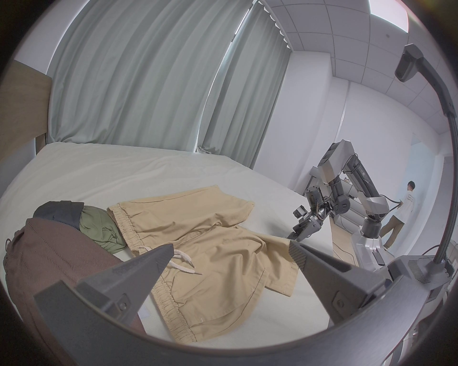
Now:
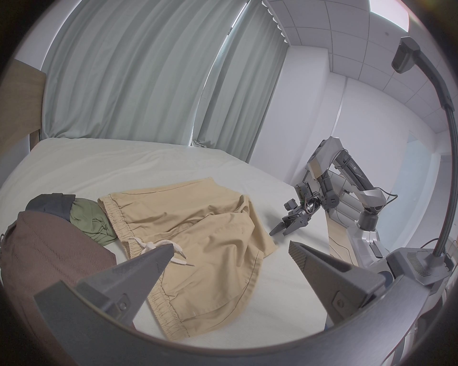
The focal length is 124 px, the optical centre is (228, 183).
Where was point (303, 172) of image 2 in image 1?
[307, 178]
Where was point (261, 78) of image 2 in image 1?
[265, 84]
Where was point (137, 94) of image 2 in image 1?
[143, 101]
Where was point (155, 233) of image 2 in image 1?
[164, 242]
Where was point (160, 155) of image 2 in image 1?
[166, 162]
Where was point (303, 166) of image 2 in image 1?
[306, 172]
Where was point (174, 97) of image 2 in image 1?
[180, 104]
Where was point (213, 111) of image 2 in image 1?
[218, 118]
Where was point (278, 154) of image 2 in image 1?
[283, 160]
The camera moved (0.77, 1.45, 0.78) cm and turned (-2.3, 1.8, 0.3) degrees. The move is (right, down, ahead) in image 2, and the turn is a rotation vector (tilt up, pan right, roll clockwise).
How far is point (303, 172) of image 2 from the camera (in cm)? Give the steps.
In image 1: (307, 178)
Lens distortion: too large to triangulate
Estimated depth: about 229.9 cm
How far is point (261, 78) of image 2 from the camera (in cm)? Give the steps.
In image 1: (265, 84)
Lens distortion: too large to triangulate
Estimated depth: about 153.5 cm
